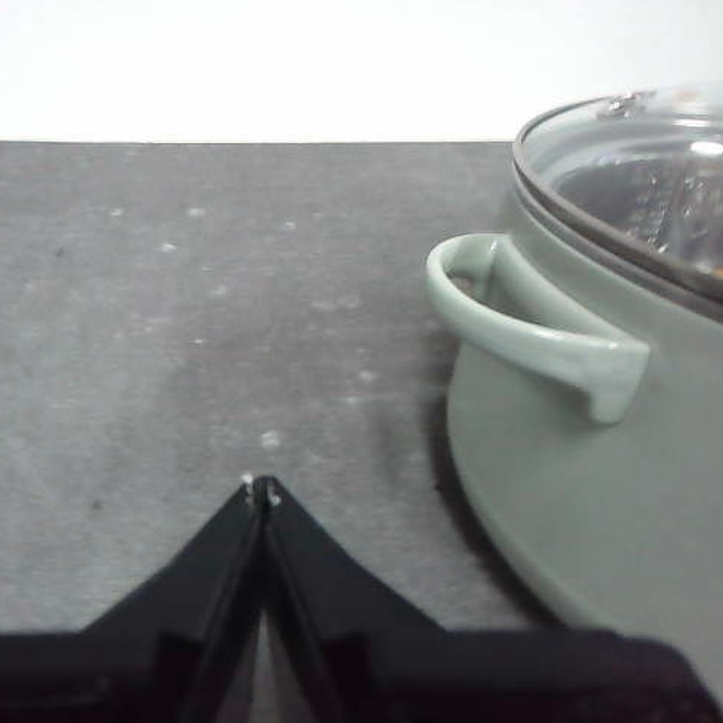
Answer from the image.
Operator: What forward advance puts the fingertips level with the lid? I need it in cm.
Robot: 20.1cm
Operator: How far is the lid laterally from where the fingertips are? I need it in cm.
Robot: right: 15.8cm
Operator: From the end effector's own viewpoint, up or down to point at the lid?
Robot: up
